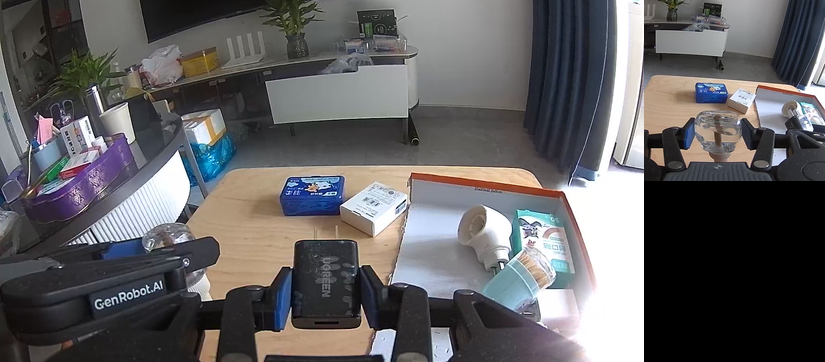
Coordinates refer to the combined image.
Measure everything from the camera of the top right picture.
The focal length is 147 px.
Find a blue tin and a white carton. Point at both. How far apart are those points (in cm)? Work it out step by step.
Blue tin: at (711, 92), depth ≈ 38.4 cm
White carton: at (742, 100), depth ≈ 38.6 cm
Difference in the image plane ≈ 8.4 cm
Depth difference = 38.6 - 38.4 = 0.2 cm
Straight-line distance = √(difference in the image plane² + depth difference²) = √(8.4² + 0.2²) = 8.4 cm
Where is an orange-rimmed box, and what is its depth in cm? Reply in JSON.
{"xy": [788, 92], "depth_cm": 42.8}
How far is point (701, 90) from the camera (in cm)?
38.4
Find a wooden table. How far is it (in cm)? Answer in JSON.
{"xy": [665, 107], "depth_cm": 35.2}
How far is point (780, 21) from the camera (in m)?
1.496
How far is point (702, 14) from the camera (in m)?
1.369
